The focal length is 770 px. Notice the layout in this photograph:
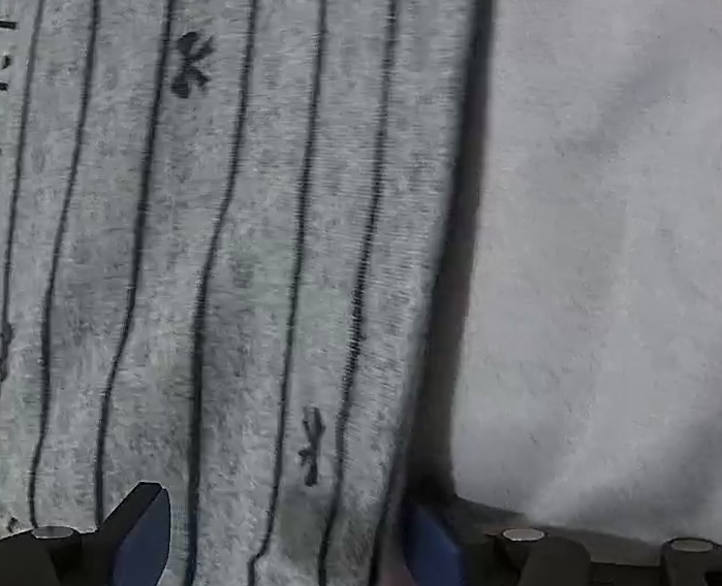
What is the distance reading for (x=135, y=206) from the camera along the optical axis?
0.672 feet

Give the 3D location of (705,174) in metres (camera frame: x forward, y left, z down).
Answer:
(0.106, -0.051, -0.018)

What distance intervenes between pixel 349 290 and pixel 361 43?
0.165 feet

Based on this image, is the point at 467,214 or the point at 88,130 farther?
the point at 88,130

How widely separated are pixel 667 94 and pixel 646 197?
1.6 centimetres

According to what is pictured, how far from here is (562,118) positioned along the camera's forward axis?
0.124 metres

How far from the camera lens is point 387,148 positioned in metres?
0.147

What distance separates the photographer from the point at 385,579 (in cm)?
15.4

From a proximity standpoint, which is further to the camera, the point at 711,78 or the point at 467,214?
the point at 467,214

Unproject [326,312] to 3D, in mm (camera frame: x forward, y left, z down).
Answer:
(158, 7, 4)

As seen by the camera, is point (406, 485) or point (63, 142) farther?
point (63, 142)

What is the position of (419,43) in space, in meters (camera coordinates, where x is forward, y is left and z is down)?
(0.141, -0.012, -0.047)

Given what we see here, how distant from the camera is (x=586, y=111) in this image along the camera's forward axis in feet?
0.395

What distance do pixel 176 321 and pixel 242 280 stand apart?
0.086ft

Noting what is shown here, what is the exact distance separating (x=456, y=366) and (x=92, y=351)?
123 millimetres

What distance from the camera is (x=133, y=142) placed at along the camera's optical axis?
0.205 meters

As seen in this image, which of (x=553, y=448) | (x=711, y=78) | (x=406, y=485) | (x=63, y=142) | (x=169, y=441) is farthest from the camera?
(x=63, y=142)

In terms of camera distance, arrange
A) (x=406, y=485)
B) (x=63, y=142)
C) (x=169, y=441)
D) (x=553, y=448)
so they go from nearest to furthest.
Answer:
(x=553, y=448)
(x=406, y=485)
(x=169, y=441)
(x=63, y=142)

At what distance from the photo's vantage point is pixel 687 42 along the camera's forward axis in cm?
10.6

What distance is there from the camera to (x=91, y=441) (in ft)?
0.698

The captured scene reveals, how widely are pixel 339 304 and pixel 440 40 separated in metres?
0.056

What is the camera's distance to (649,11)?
0.362 ft

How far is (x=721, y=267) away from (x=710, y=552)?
1.59 inches
